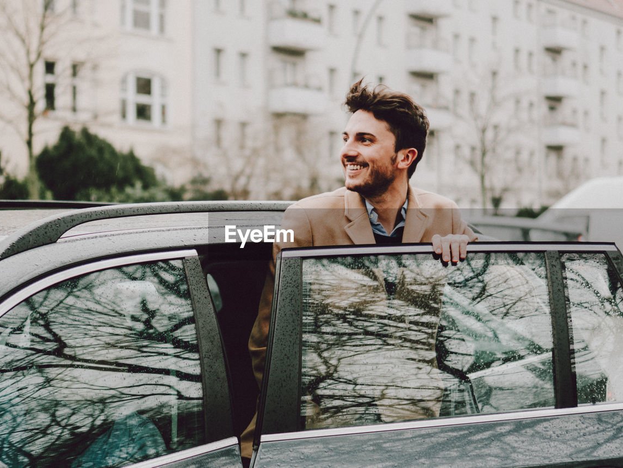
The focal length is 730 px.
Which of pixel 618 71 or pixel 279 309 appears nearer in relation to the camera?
pixel 279 309

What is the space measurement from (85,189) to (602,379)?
76.0ft

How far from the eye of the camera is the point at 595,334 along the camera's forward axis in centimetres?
223

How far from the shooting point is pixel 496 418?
2079 millimetres

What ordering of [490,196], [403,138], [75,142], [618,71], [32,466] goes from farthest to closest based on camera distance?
1. [618,71]
2. [490,196]
3. [75,142]
4. [403,138]
5. [32,466]

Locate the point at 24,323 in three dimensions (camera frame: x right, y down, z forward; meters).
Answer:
(-0.69, 0.22, 1.77)

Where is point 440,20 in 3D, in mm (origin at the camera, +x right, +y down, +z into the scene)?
(7298, -12110, 41606)

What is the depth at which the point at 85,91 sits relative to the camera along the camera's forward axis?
26.5 m

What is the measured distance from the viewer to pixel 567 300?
2.20 metres

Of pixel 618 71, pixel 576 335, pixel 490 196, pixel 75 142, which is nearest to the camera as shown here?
pixel 576 335

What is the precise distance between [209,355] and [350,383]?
1.29 feet

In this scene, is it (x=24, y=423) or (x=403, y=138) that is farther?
(x=403, y=138)

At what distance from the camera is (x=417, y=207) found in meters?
2.66

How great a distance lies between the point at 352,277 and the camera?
2.05 m

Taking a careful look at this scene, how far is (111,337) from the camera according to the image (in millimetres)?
1887

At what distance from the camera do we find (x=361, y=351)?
6.70 ft

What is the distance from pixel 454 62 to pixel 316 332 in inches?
1673

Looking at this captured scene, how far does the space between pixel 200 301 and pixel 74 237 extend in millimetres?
403

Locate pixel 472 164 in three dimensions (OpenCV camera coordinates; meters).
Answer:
(8.69, -3.72, 39.60)

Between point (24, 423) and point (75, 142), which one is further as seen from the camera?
point (75, 142)

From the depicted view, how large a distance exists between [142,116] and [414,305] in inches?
1131

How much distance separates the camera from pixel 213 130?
30839 mm

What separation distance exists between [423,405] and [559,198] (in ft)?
158
